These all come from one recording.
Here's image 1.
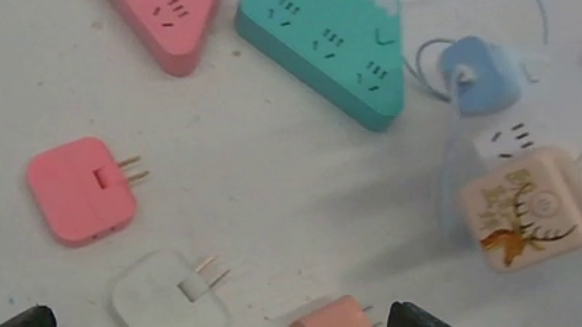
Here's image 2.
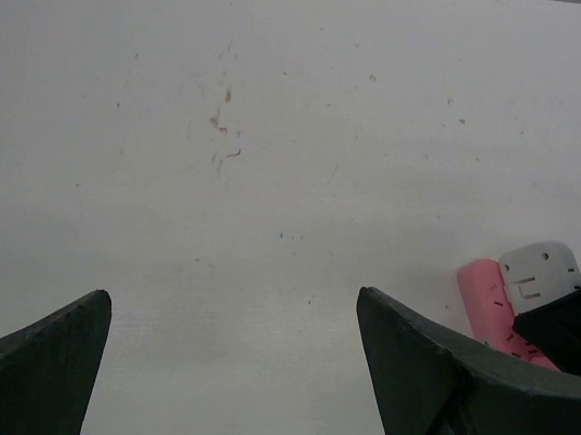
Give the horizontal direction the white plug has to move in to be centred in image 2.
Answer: left
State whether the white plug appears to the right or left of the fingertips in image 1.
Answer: left
